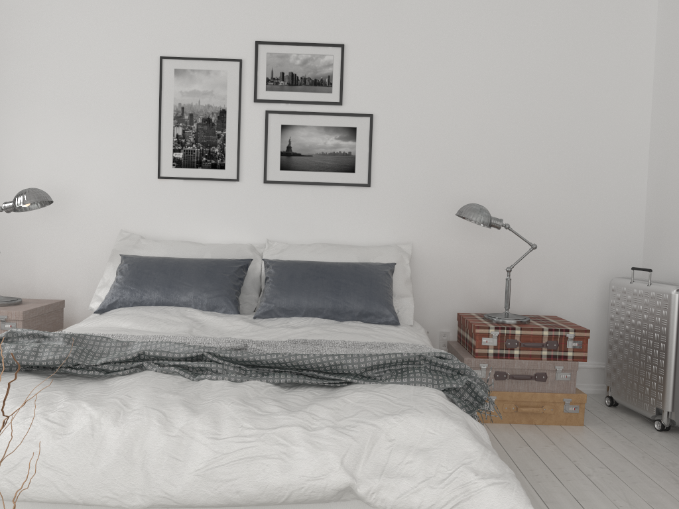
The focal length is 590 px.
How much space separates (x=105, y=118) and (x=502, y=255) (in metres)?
2.83

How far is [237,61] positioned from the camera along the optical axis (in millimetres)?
3923

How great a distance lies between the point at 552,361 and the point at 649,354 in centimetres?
58

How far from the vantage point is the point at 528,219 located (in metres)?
3.99

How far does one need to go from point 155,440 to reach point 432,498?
0.81 meters

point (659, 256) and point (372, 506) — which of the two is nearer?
point (372, 506)

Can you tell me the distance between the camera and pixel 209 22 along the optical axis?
3.91 metres

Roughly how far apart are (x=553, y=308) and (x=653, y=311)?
0.75m

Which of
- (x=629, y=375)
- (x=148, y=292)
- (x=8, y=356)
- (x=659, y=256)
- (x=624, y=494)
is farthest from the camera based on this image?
(x=659, y=256)

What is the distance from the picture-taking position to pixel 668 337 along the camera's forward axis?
323 cm

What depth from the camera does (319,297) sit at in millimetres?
3321

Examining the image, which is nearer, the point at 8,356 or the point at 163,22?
the point at 8,356

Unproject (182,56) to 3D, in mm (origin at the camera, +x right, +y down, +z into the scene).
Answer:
(-1046, -1321, 3924)

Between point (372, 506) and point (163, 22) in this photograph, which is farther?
point (163, 22)

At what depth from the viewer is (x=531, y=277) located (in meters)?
4.01

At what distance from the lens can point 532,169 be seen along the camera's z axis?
3.97 meters

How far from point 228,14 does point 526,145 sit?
2.18 m

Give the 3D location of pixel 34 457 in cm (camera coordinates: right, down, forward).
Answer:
(-87, 58, 167)

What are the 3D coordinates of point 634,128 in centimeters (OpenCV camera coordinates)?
(199, -85, 397)

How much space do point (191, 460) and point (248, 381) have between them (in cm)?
43

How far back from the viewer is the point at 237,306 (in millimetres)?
3332

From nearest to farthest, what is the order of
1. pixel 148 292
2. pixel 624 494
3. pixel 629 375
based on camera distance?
pixel 624 494
pixel 148 292
pixel 629 375

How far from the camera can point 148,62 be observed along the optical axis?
12.9 feet
